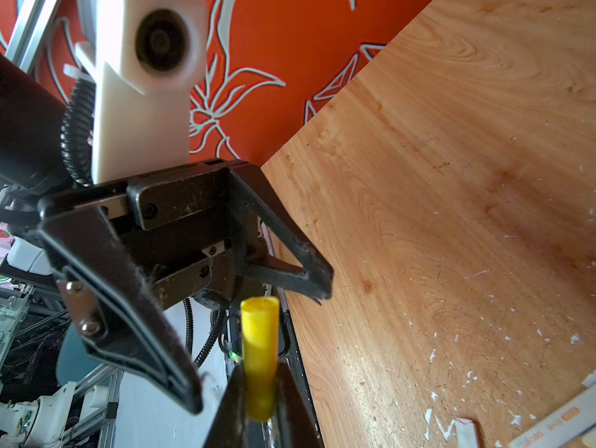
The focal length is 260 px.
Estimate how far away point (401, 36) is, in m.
0.45
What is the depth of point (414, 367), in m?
0.26
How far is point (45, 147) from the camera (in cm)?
15.1
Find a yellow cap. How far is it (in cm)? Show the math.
Location: (260, 308)
Endpoints: (260, 297), (260, 421)
Span in the image = 421 − 297 = 124 px
True span ≈ 3.7 cm
Depth = focal length × true span ÷ span in the image = 260 × 3.7 ÷ 124 = 7.8 cm
